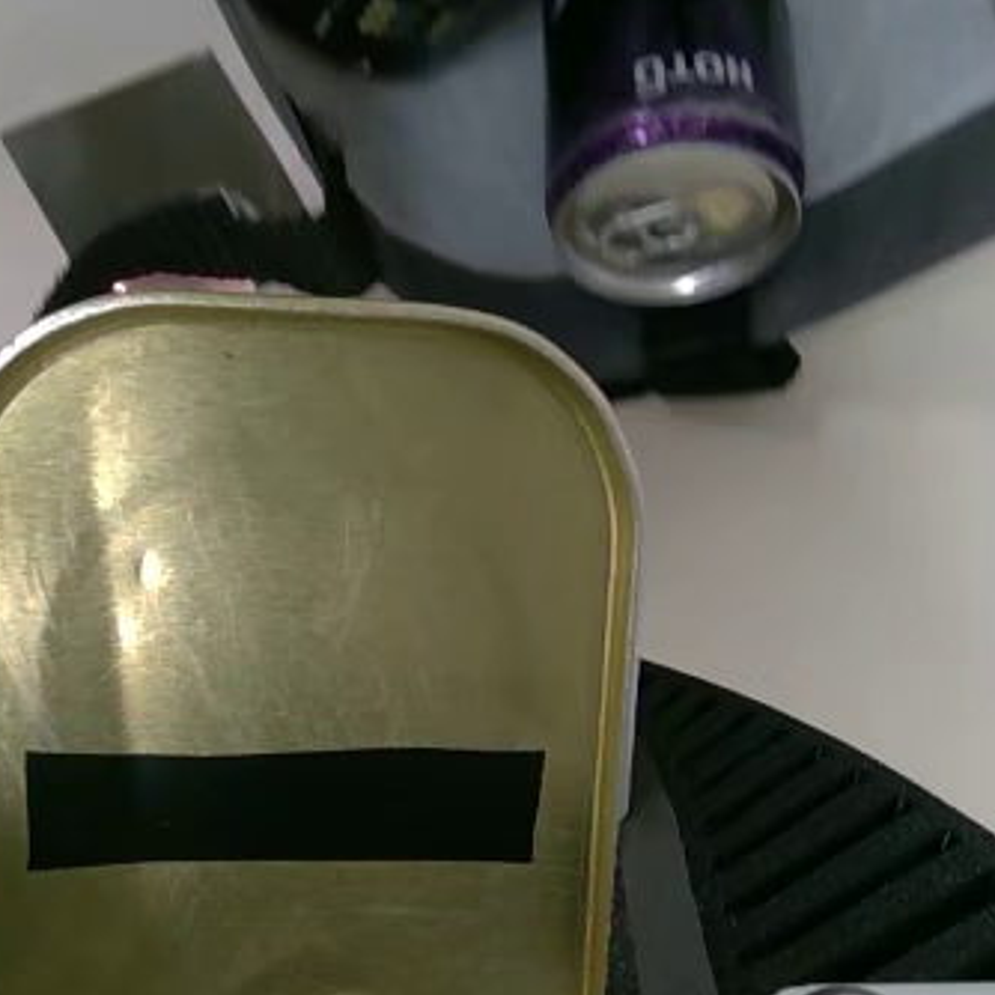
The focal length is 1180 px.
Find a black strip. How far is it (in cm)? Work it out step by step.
Location: (284, 808)
Opposite edges: (28, 811), (538, 807)
Apparent size = sqrt((538 - 28)^2 + (811 - 807)^2) = 510 px
Actual size ≈ 4.0 cm
Depth = focal length * actual size / apparent size = 1180 * 4.0 / 510 = 9.3 cm
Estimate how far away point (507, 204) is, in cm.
28.9
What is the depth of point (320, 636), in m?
0.092
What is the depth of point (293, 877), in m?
0.094
